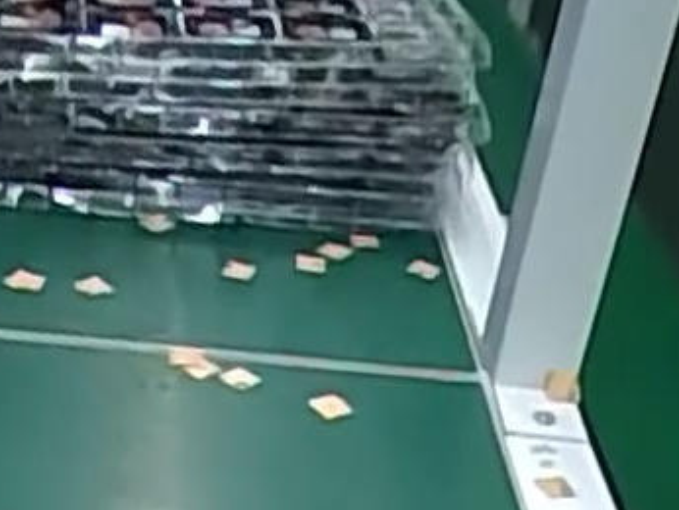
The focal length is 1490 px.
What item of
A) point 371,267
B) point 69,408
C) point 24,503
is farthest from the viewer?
point 371,267

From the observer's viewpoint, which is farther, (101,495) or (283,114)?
(283,114)

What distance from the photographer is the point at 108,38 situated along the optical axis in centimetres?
80.6

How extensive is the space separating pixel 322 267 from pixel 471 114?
0.417ft

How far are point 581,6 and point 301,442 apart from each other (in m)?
0.227

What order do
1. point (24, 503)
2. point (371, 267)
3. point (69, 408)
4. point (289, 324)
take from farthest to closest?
point (371, 267) > point (289, 324) > point (69, 408) > point (24, 503)

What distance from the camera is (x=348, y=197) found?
33.43 inches

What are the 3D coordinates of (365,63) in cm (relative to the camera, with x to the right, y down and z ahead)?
(1.4, -10.6, 83.8)

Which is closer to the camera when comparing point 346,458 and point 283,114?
point 346,458

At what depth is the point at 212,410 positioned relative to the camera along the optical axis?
68.2cm

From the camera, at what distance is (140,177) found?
821mm

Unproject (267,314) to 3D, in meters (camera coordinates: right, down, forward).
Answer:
(-0.036, 0.030, 0.758)

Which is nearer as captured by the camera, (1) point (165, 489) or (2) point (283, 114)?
(1) point (165, 489)

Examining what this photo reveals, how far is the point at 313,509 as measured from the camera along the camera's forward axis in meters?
0.625

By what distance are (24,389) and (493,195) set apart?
0.326 metres

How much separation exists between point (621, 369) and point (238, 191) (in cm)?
23.2

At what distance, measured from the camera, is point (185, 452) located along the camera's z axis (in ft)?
2.119

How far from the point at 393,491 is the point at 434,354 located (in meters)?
0.129

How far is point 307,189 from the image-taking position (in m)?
0.847

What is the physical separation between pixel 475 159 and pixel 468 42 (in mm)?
70

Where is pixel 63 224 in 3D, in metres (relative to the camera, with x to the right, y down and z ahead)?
(-0.151, -0.017, 0.813)

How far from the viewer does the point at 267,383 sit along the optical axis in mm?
709

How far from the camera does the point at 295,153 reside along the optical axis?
2.744 ft
